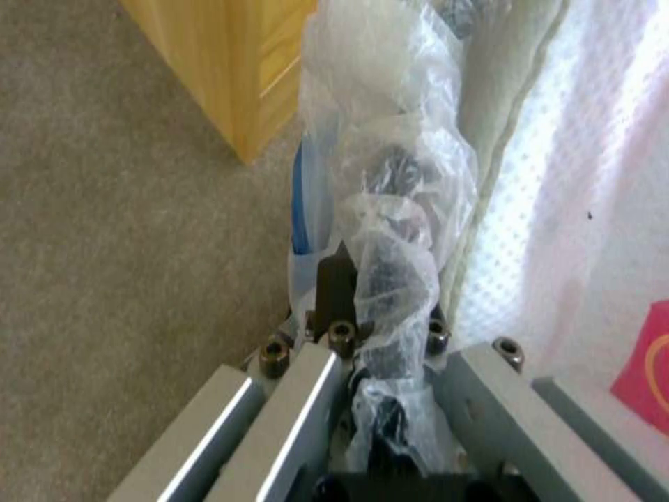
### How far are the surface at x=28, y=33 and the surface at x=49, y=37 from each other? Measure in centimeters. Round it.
approx. 2 cm

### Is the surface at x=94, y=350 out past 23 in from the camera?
nope

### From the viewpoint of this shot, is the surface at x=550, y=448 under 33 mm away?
nope

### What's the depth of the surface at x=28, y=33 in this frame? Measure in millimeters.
approx. 349 mm

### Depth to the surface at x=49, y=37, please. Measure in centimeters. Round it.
approx. 35 cm

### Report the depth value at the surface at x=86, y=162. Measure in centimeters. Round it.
approx. 34 cm

